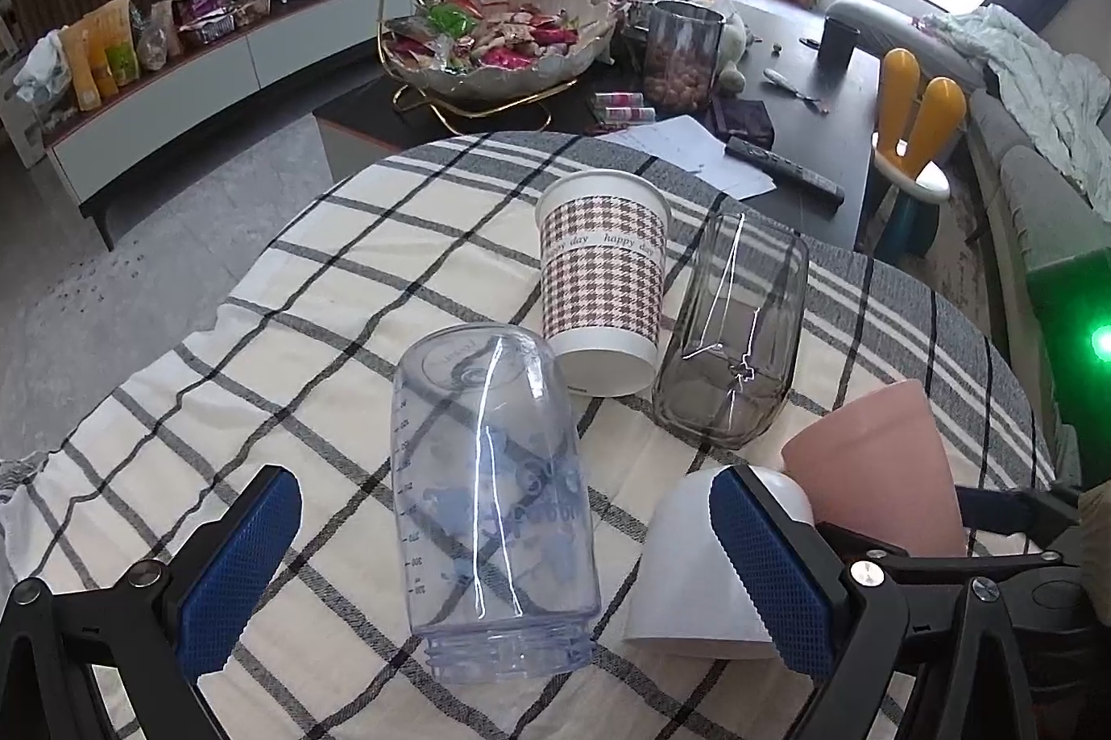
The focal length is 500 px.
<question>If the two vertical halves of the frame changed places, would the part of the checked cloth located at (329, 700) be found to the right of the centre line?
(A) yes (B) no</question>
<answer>(A)</answer>
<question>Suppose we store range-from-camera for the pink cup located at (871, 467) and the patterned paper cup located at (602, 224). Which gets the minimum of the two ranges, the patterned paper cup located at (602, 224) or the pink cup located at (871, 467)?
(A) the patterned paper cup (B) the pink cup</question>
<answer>(B)</answer>
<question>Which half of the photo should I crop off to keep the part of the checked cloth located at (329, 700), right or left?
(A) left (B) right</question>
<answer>(B)</answer>
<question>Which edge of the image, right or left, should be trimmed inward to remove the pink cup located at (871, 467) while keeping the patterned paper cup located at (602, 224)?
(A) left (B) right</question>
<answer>(B)</answer>
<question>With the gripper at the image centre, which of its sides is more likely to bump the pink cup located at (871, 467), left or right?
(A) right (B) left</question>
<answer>(A)</answer>
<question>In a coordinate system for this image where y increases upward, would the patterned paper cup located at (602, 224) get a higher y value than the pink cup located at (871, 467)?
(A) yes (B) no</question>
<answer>(A)</answer>
